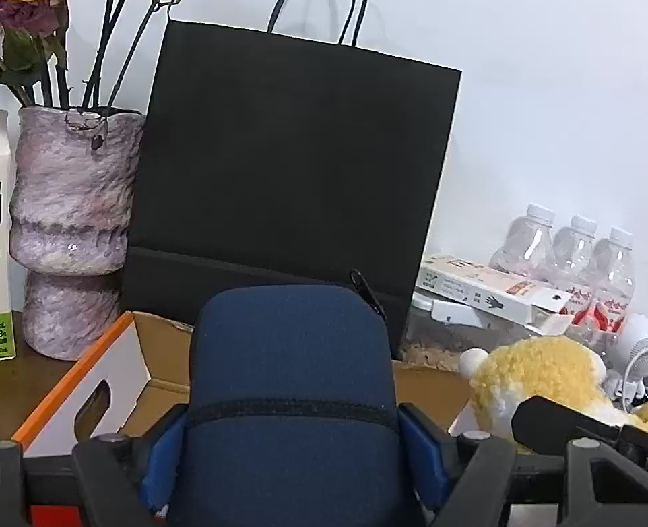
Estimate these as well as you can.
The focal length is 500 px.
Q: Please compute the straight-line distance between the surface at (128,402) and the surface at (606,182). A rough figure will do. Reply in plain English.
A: Straight line: 58cm.
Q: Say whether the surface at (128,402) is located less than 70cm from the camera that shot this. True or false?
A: True
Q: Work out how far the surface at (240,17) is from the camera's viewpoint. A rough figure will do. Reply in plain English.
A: It's about 48cm away.
